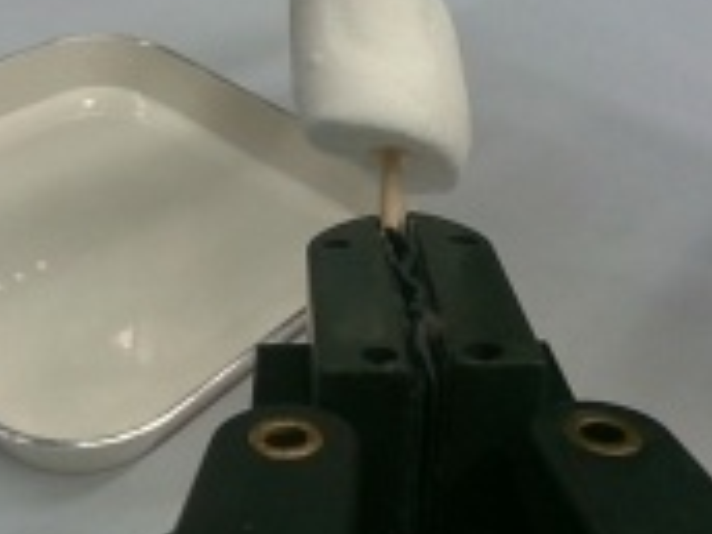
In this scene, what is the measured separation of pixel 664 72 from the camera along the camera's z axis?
0.424 meters

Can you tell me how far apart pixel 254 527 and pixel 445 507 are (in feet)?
0.076

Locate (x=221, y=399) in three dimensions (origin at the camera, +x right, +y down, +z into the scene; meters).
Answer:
(-0.034, 0.033, 0.223)

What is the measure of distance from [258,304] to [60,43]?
130 millimetres

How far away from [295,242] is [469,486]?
7.92 inches

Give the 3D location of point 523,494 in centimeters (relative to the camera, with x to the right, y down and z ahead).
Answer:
(1.3, 1.9, 7.4)

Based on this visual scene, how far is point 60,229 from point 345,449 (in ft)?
0.690

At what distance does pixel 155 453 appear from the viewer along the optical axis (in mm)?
210

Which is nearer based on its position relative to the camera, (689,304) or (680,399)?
(680,399)

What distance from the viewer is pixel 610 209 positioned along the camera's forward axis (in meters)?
0.328

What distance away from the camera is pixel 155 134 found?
30.7 centimetres

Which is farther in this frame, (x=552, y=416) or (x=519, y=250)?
(x=519, y=250)

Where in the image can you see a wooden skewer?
(387, 192)

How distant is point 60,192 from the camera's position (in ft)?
0.899

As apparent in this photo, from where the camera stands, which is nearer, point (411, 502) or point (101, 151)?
point (411, 502)

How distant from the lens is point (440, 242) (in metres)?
0.102

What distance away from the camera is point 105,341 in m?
0.231

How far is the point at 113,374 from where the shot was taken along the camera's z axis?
223 mm
